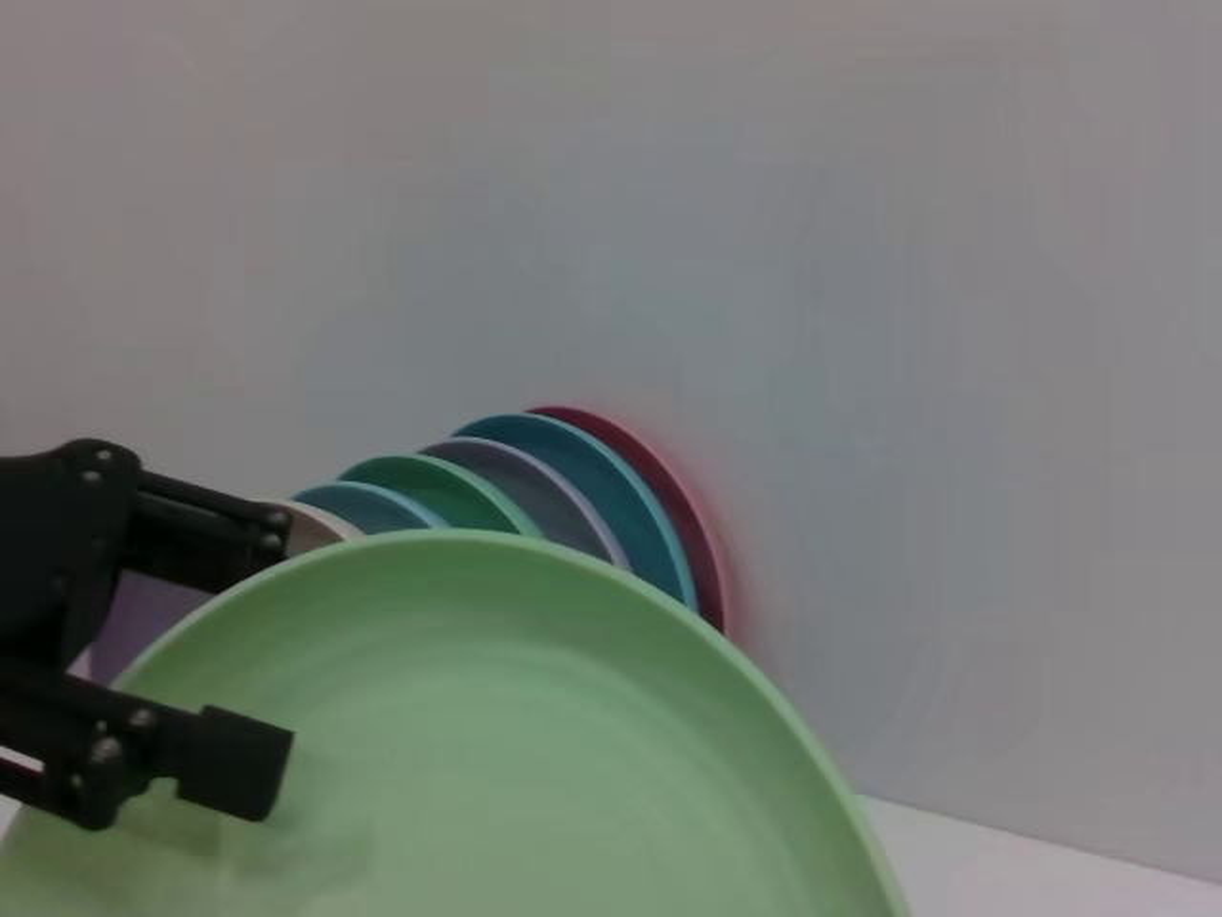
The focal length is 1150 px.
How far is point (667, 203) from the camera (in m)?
0.523
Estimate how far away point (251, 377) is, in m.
0.729
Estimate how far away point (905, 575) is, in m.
0.518
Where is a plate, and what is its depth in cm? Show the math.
Position in the image: (617, 491)
Endpoints: (497, 414), (684, 559)
Span in the image = sqrt((684 - 497)^2 + (559 - 414)^2) = 237 px
Real span: about 11.8 cm
Distance from the camera = focal length * real span / span in the image = 1150 * 11.8 / 237 = 57.3 cm
